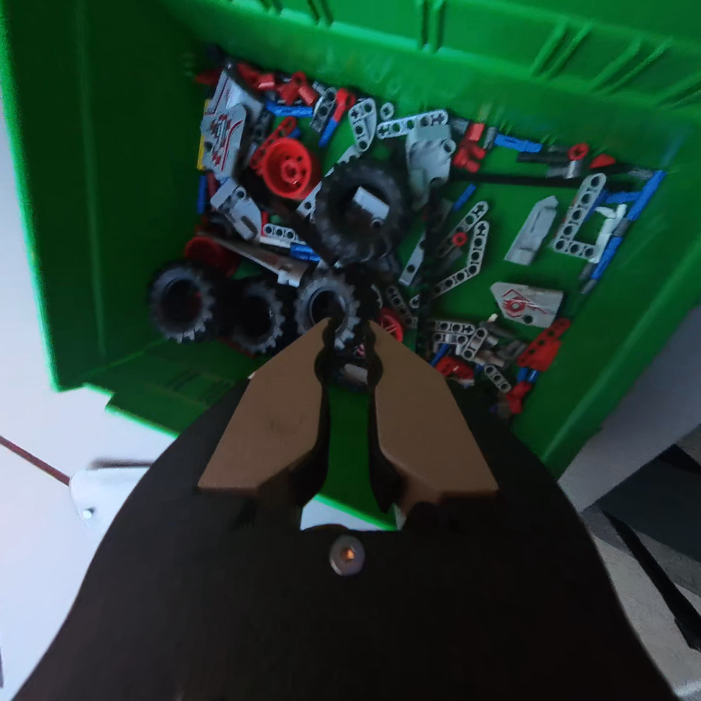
From the viewpoint of this shot, is point (236, 519) under 3 centimetres away? -> no
Estimate how far from the lens point (384, 467) is. Reply in plain English. -> The camera is 7.0 centimetres from point (384, 467).
From the camera's point of view, is point (147, 359) more than 30 centimetres away? -> no
quick check: point (28, 294) or point (523, 134) closer to cam? Reply in plain English. -> The nearer one is point (523, 134).
Which one is deeper in the image, point (536, 504) or point (657, 489)? Reply in plain English. -> Point (657, 489) is further.
If I drew a straight line from point (28, 294) to point (523, 134), how long would it be? Reply in plain English. -> 42.4 centimetres or so.
